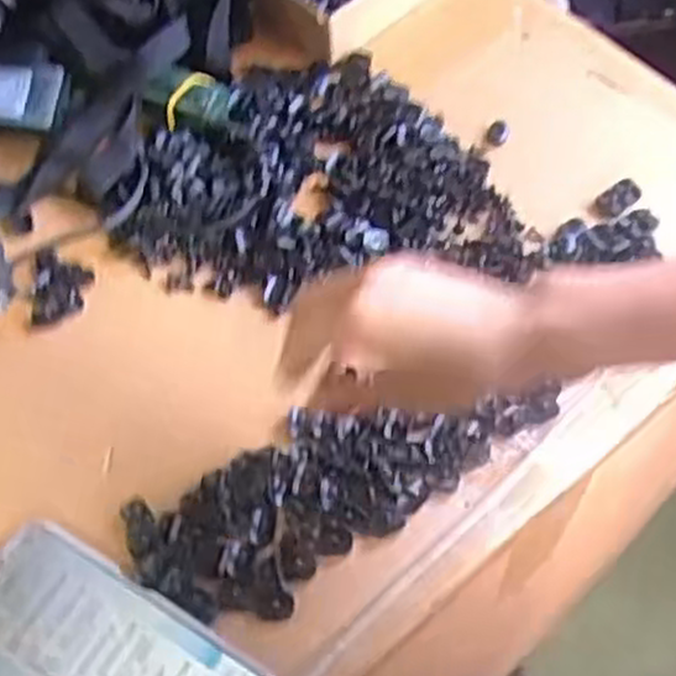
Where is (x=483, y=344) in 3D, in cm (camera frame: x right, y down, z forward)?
(6.6, 0.2, 42.4)

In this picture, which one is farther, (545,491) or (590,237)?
(590,237)

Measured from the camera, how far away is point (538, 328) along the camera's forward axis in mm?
419

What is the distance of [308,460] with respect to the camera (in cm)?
54.0

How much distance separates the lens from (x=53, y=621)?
491 mm

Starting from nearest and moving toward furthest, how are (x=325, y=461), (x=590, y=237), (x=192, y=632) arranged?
1. (x=192, y=632)
2. (x=325, y=461)
3. (x=590, y=237)

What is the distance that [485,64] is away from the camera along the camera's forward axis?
69.9 centimetres

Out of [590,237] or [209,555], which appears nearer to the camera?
[209,555]

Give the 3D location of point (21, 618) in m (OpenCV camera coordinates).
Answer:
(-0.158, 0.139, 0.493)

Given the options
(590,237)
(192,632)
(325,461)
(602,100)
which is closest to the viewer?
(192,632)

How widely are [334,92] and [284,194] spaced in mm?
107

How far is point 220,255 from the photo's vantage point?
24.26 inches

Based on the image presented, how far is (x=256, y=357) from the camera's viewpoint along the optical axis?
58.7 cm

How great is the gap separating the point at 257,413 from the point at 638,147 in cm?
35.7

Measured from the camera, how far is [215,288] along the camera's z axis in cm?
61.2

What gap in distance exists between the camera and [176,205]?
633 mm

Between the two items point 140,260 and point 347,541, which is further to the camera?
point 140,260

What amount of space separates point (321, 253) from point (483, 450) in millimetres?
169

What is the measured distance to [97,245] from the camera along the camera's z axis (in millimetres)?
620

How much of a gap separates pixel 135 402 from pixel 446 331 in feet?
0.76

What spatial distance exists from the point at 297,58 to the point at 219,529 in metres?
0.37

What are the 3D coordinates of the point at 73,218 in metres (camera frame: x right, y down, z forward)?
(-0.180, -0.083, 0.640)

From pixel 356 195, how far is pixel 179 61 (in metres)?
0.17
